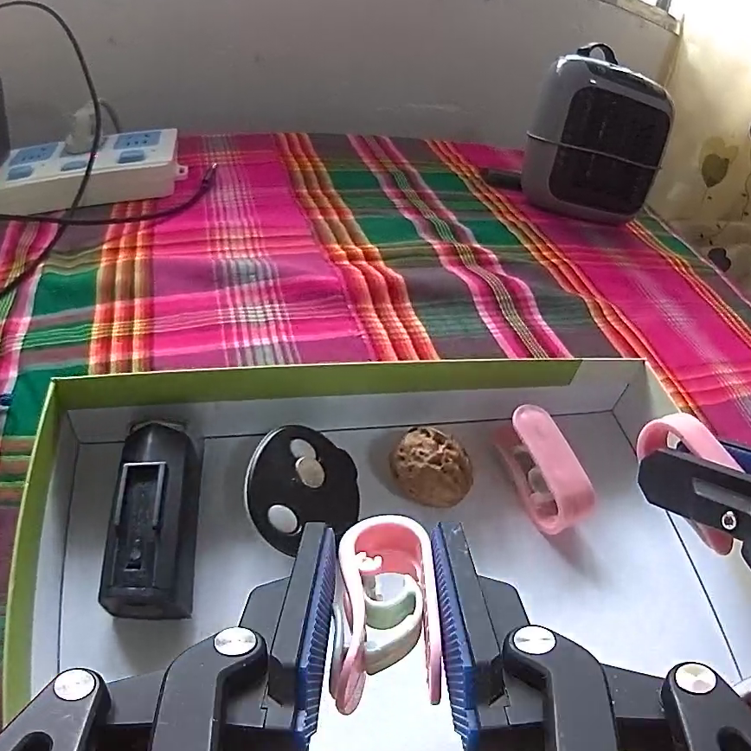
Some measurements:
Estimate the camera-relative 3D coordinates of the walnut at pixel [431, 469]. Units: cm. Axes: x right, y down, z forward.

[1.7, 2.2, 17.4]

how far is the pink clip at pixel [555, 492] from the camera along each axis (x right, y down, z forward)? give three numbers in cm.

[6.1, 3.1, 17.6]

